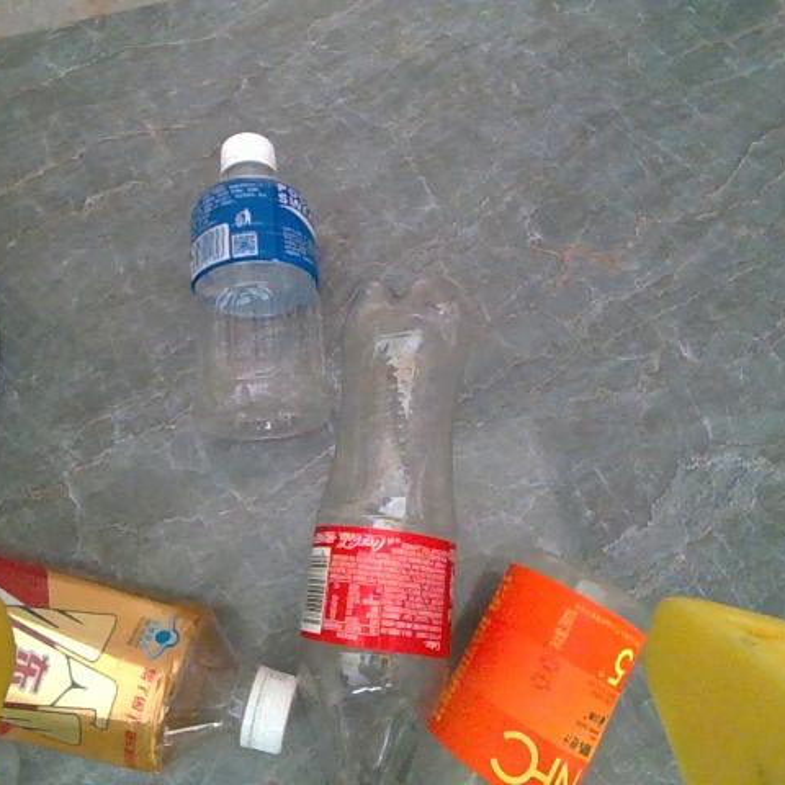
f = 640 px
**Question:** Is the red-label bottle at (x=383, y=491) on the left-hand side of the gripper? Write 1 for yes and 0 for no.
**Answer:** 0

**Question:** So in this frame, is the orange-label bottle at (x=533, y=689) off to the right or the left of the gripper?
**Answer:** right

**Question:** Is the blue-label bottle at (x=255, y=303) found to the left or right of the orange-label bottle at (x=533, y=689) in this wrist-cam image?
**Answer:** left

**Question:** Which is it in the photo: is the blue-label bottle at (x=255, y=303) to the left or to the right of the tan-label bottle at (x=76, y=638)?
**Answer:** right

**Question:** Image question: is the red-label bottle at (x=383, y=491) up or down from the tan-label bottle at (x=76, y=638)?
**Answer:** up

